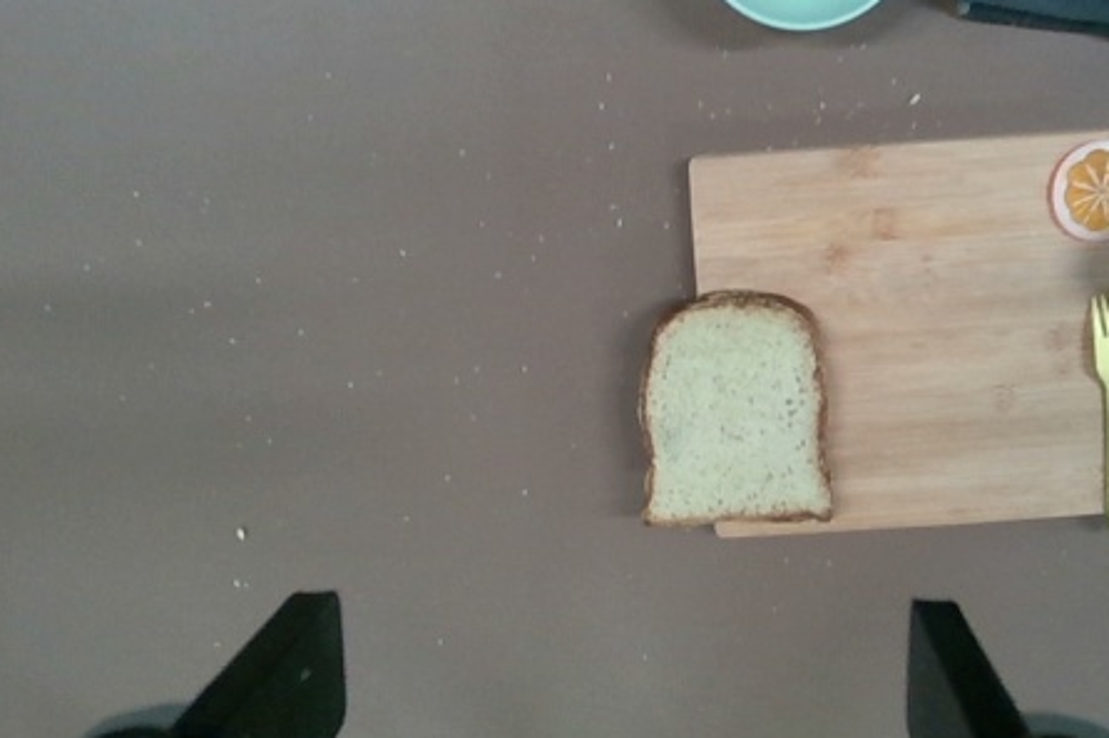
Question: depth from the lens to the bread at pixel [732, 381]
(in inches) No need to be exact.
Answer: around 22in

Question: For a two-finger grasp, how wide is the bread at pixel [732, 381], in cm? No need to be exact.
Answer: around 11cm

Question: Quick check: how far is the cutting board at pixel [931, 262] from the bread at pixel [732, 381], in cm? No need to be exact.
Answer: around 13cm

